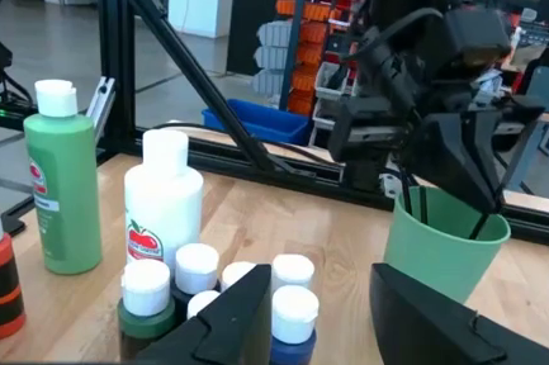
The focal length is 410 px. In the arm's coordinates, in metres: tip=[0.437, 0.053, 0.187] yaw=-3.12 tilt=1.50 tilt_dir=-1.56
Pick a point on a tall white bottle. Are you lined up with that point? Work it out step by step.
Tall white bottle: pixel (164, 208)
Spot straight below the gripper: below the picture
Offset right in the picture ≈ -0.074 m
Offset up in the picture ≈ 0.138 m
Picture right, in the arm's axes = (cos(yaw), sin(yaw)) = (cos(-3.12), sin(-3.12)) = (-1.000, -0.022)
Picture up, in the arm's axes = (-sin(yaw), cos(yaw)) = (0.022, -1.000)
Move = offset right × picture right + offset up × picture up = -0.074 × (-1.000, -0.022) + 0.138 × (0.022, -1.000) = (0.077, -0.136) m
New position = tip + move = (0.437, 0.053) + (0.077, -0.136) = (0.514, -0.083) m
Length of the move = √(0.077² + (-0.136)²) = 0.156 m
Lined up (within 0.02 m)? 0.156 ≥ 0.02, so no
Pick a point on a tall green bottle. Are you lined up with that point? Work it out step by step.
Tall green bottle: pixel (62, 188)
Spot straight below the gripper: below the picture
Offset right in the picture ≈ -0.172 m
Offset up in the picture ≈ 0.211 m
Picture right, in the arm's axes = (cos(yaw), sin(yaw)) = (cos(-3.12), sin(-3.12)) = (-1.000, -0.022)
Picture up, in the arm's axes = (-sin(yaw), cos(yaw)) = (0.022, -1.000)
Move = offset right × picture right + offset up × picture up = -0.172 × (-1.000, -0.022) + 0.211 × (0.022, -1.000) = (0.177, -0.207) m
New position = tip + move = (0.437, 0.053) + (0.177, -0.207) = (0.614, -0.154) m
Length of the move = √(0.177² + (-0.207)²) = 0.272 m
Lined up (within 0.02 m)? 0.272 ≥ 0.02, so no
